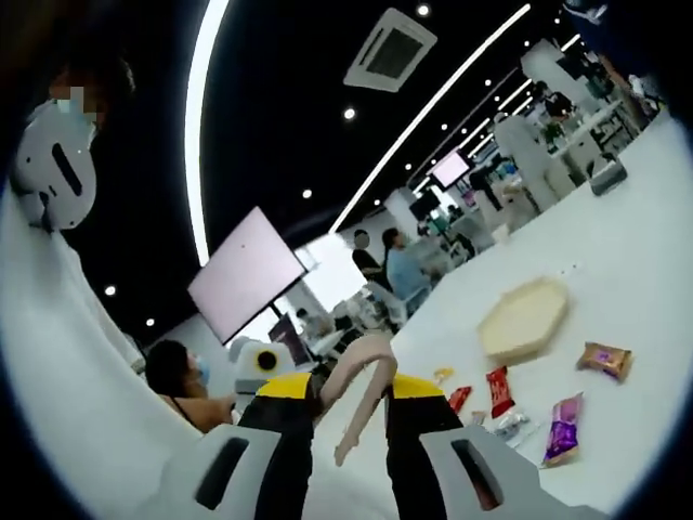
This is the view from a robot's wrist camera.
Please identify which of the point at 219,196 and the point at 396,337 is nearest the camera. point at 396,337
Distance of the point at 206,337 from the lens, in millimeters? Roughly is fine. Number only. 3894
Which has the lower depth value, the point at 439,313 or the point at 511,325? point at 511,325
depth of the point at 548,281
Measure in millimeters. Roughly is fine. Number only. 331
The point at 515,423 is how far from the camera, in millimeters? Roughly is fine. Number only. 169
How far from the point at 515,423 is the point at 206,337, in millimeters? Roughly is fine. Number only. 5050
